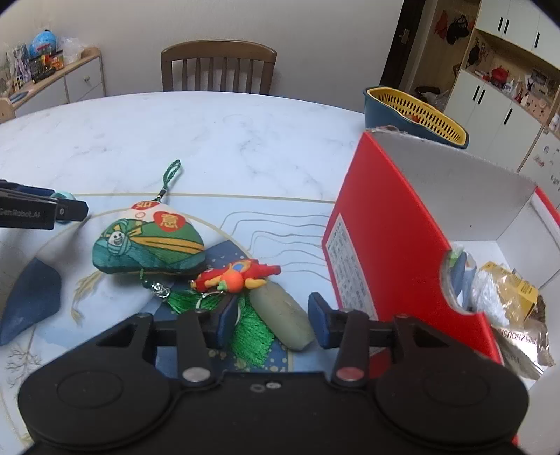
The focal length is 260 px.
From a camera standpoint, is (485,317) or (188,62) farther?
(188,62)

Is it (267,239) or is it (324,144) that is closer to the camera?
(267,239)

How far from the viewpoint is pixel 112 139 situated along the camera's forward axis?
0.296 m

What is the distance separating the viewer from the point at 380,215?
13.3 cm

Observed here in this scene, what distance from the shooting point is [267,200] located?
0.252 metres

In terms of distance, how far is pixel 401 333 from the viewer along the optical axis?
0.075 meters

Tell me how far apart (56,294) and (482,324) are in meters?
0.263

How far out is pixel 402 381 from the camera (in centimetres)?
5.0

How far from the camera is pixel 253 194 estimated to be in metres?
0.255

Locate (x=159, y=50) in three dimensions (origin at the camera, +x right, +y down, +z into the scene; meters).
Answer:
(-0.490, -0.797, 0.809)

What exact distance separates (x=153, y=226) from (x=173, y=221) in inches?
0.61

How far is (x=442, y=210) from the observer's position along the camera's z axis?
0.211 meters

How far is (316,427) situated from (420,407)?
0.076 ft

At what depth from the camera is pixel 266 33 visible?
2.705 feet

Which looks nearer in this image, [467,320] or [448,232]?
[467,320]

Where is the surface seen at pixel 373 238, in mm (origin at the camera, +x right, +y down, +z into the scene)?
(56, 0, 141)

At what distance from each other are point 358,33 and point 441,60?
212.3cm
